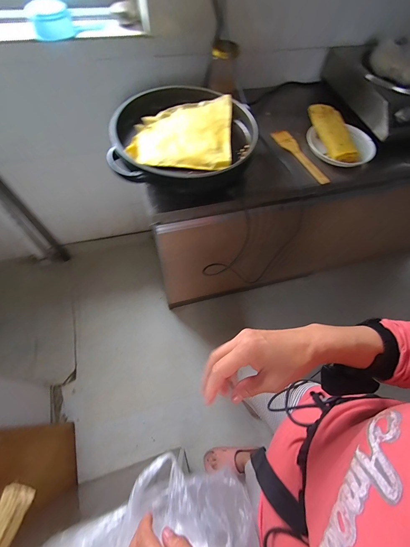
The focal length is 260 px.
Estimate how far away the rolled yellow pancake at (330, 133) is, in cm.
78.6
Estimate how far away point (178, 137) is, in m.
0.662
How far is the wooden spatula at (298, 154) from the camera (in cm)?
78.0
